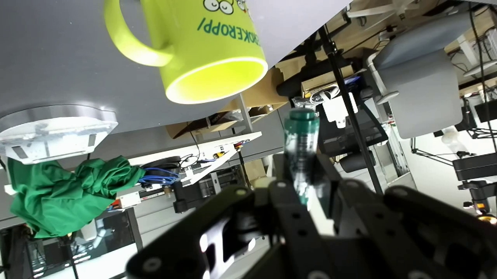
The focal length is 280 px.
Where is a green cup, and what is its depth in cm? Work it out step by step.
Position in the image: (202, 50)
Endpoints: (120, 52), (263, 52)
Size in the image = 263 - 120 = 143 px
Actual size ~ 10.0 cm
Depth = focal length * actual size / size in the image = 280 * 10.0 / 143 = 19.6 cm
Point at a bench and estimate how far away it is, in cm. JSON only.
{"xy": [70, 78], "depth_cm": 34.4}
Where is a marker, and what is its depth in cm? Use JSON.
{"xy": [301, 141], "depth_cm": 15.4}
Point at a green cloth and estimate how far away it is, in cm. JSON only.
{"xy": [74, 193], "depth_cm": 112.0}
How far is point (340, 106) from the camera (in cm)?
212.6
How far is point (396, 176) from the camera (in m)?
5.391
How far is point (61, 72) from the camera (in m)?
0.325
